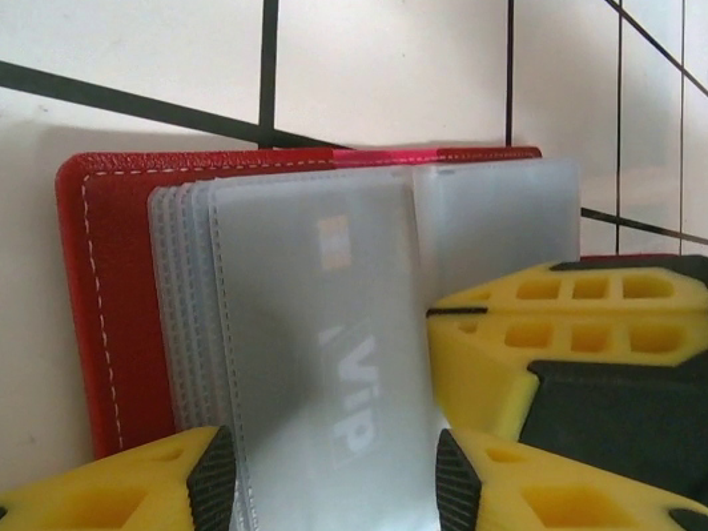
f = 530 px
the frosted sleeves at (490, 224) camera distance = 6.2 inches
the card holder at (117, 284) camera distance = 3.4 inches
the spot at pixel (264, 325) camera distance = 3.9 inches
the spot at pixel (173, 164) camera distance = 3.7 inches
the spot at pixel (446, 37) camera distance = 6.1 inches
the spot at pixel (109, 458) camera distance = 3.0 inches
